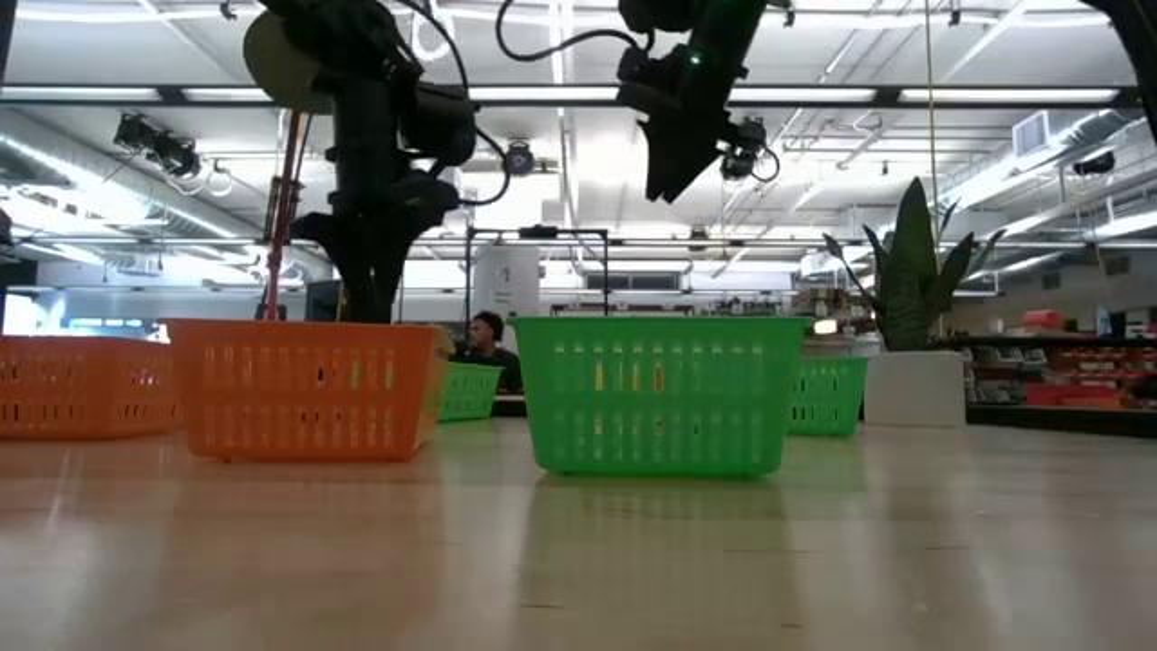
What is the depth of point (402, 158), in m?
0.56
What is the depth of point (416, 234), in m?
0.55
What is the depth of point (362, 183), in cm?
52.1
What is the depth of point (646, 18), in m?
0.58
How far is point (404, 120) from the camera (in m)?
0.58
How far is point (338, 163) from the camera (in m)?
0.54
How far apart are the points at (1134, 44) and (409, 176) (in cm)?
55.3
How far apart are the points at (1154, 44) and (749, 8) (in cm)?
28.7
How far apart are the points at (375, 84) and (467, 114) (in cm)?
9.1
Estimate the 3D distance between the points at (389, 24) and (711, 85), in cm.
30.2
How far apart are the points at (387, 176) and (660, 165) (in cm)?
25.9
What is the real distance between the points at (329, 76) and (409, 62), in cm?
7.2
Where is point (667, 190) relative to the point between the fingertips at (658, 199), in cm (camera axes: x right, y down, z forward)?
1.1, -1.1, 0.7
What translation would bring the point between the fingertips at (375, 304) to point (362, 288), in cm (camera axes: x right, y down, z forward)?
-1.6, -1.6, 1.1
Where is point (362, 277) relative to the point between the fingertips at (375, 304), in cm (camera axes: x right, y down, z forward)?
-1.7, -2.6, 1.4
